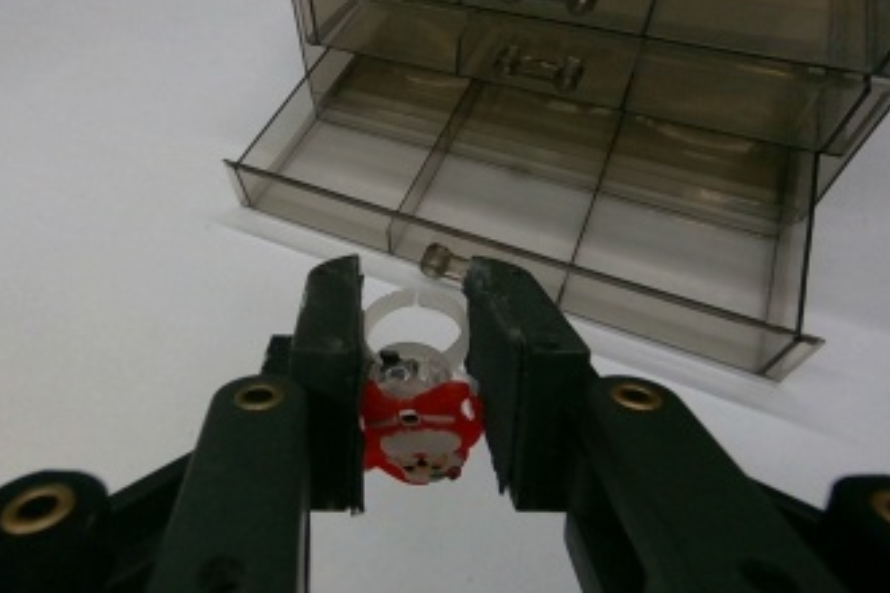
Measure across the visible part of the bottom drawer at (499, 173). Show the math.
Actual size ≈ 22.8 cm
Endpoints: (286, 104), (802, 271)
Apparent size = √((802 - 286)² + (271 - 104)²) = 542 px
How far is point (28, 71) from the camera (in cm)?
36.5
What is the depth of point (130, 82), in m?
0.349
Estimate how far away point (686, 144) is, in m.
0.271
